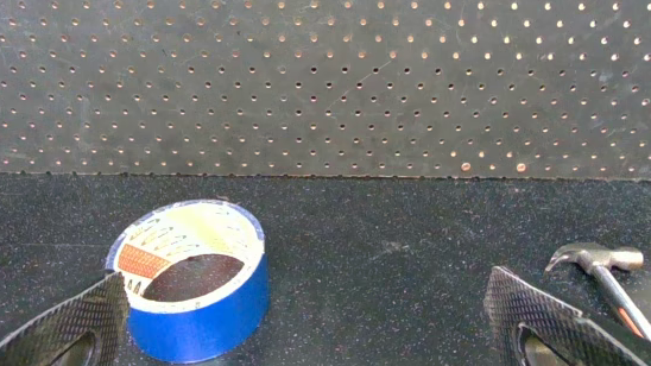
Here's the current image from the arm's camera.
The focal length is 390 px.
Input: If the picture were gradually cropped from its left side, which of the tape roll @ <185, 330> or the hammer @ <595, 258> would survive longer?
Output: The hammer
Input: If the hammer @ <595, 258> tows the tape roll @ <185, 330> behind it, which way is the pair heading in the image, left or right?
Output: Right
